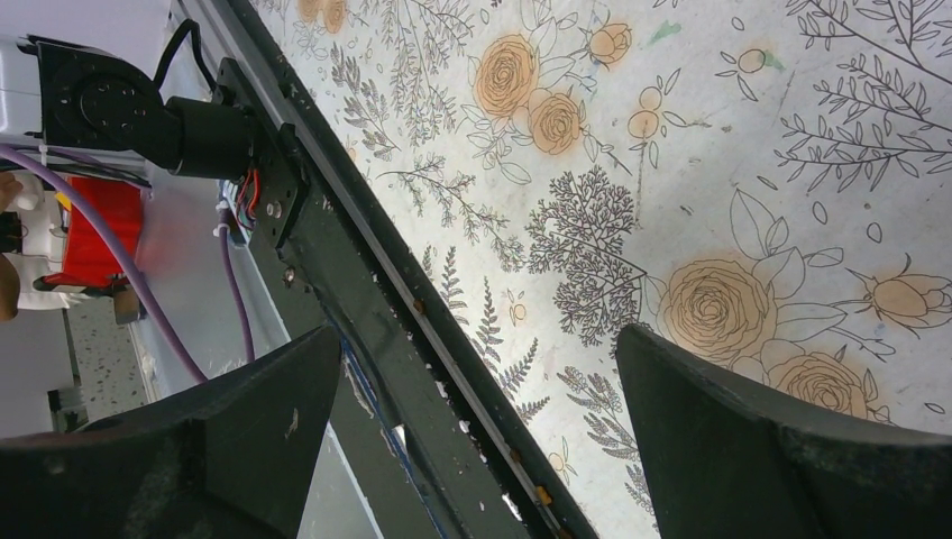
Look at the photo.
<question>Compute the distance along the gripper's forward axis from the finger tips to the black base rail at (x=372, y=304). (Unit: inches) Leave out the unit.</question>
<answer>4.4</answer>
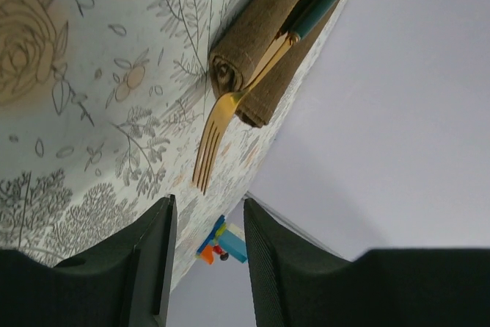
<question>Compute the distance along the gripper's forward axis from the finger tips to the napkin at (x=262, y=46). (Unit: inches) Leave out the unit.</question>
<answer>2.5</answer>
